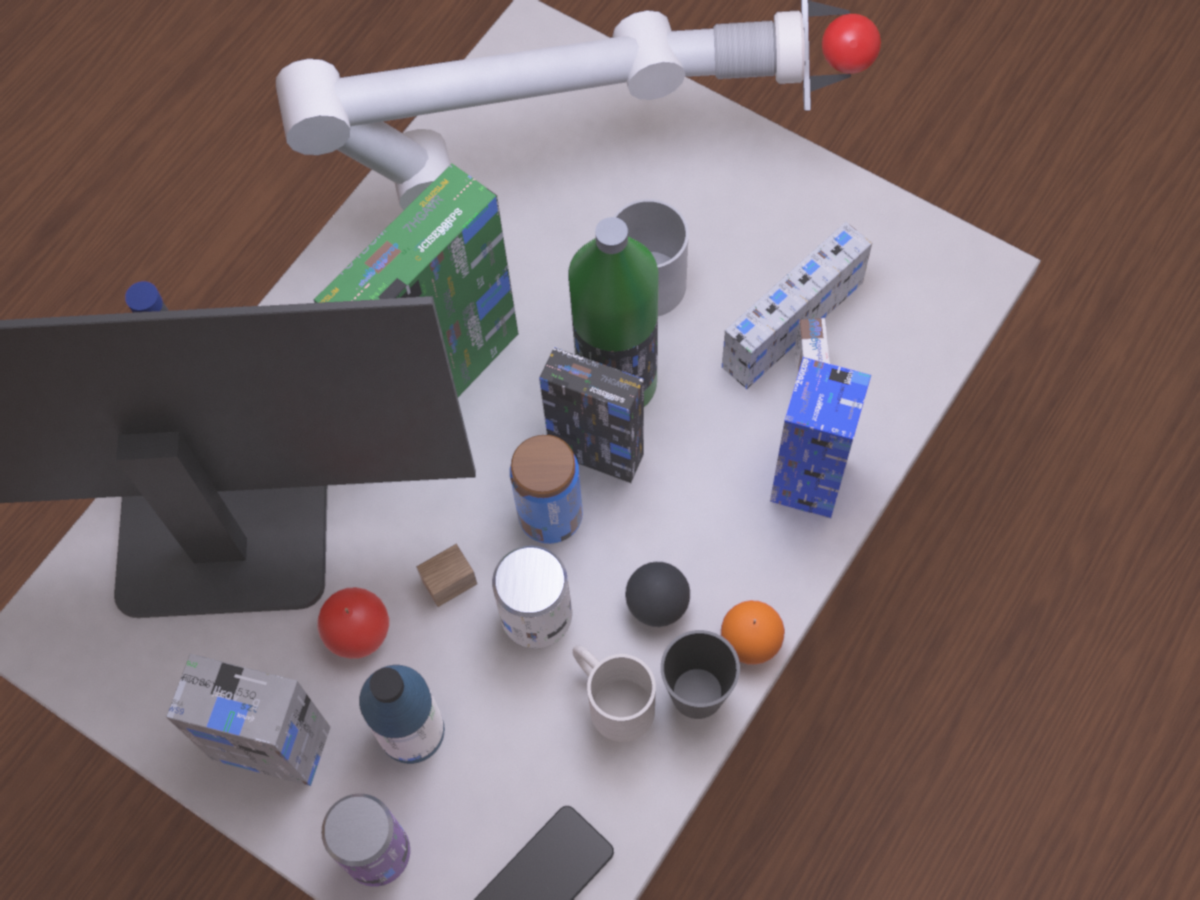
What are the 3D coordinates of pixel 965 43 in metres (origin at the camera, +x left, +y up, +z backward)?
(-0.617, 0.686, -2.719)

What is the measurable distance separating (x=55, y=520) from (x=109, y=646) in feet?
2.664

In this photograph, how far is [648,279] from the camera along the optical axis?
1.542 metres

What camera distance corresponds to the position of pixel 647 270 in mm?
1540

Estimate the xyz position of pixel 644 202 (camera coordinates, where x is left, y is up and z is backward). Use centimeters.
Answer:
(-4.8, 26.7, -174.0)

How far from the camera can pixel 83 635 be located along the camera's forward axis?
1671 millimetres

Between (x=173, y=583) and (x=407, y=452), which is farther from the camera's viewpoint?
(x=173, y=583)

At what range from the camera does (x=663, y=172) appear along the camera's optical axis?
1.882 meters

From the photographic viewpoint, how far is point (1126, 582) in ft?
7.625

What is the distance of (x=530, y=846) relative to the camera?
1.562 meters

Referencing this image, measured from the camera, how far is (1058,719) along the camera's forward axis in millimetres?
2246

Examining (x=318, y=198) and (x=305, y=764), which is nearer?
(x=305, y=764)

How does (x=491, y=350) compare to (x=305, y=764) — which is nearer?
(x=305, y=764)

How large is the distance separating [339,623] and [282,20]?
4.980 feet

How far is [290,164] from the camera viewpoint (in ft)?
8.718

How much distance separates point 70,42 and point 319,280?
1218 millimetres

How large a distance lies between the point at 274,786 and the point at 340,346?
0.516 meters
